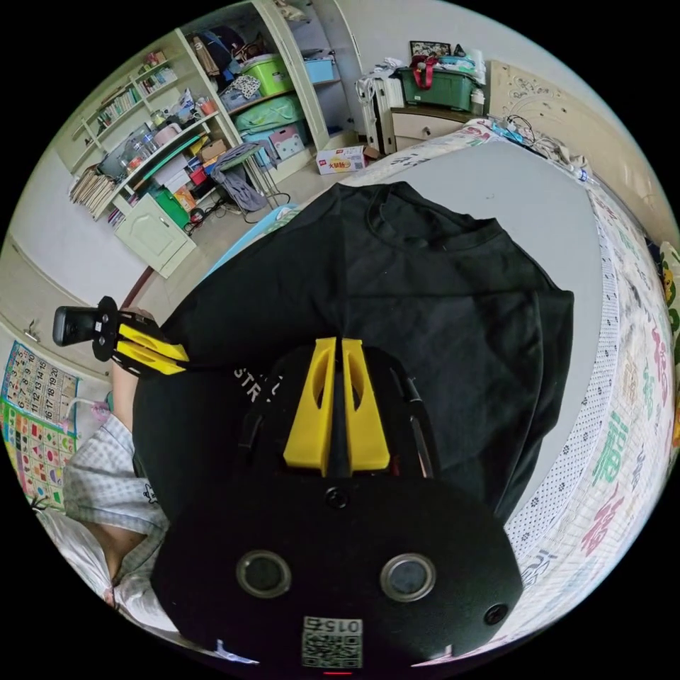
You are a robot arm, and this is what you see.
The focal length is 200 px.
Looking at this photo, what's the depth of the spot at pixel x=166, y=302? Use centimeters. Leave out the unit. 129.7
how far behind the spot at pixel x=433, y=227, depth-wise, is the spot at pixel x=440, y=197? Use centimeters. Leave out the unit. 3.7
What's the 3D distance the spot at pixel x=166, y=302 to the spot at pixel x=299, y=185? Use centimeters. Leave out the unit. 152.4
Check whether the distance from the camera to the spot at pixel x=193, y=372 exceeds 10 cm. Yes.
Which of the spot at pixel x=461, y=229 or the spot at pixel x=299, y=185 is the shorter distance from the camera? spot at pixel x=461, y=229
Tell me the distance between the camera and the spot at pixel x=285, y=261. Use centimeters. Leave out the unit. 26.9
